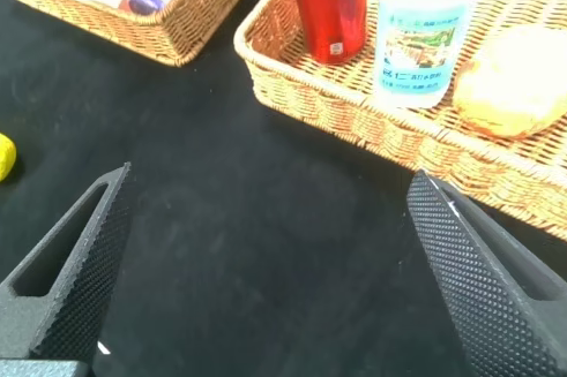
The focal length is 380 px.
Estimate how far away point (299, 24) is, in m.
0.378
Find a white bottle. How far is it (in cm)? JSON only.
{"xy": [425, 14], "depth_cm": 22.6}
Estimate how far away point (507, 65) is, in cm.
25.9
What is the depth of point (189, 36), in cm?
40.6
